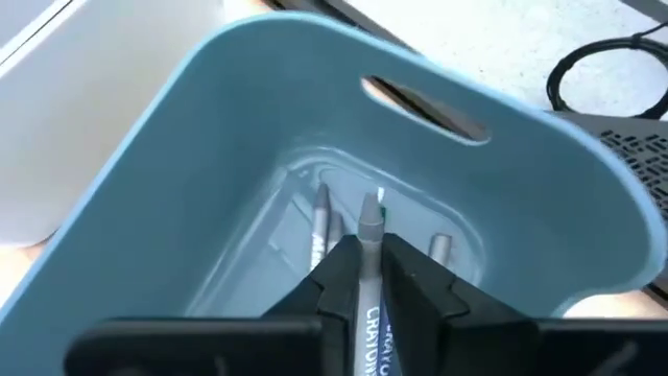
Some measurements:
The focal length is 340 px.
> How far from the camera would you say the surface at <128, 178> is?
Roughly 10.3 cm from the viewpoint.
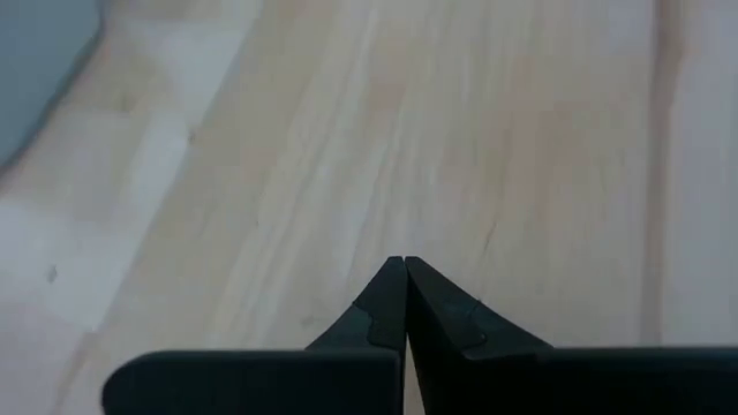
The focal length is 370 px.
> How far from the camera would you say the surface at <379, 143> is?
Roughly 14.9 cm from the viewpoint.
